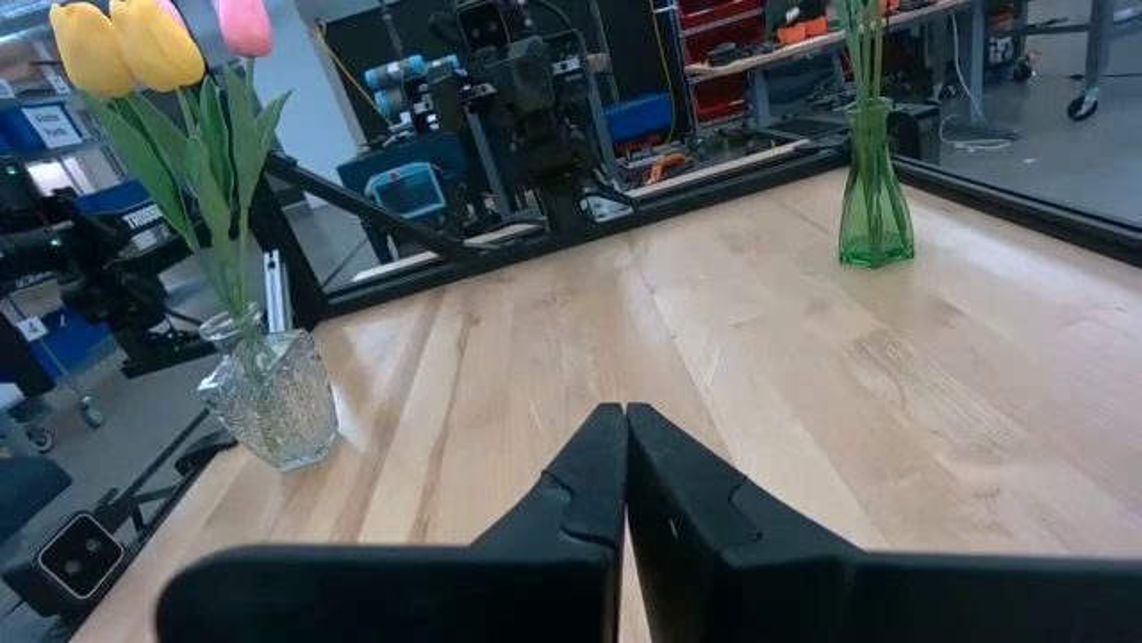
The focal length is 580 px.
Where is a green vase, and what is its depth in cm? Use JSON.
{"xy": [878, 242], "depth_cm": 46.8}
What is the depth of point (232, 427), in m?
0.42
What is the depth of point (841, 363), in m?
0.38
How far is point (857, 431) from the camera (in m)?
0.32
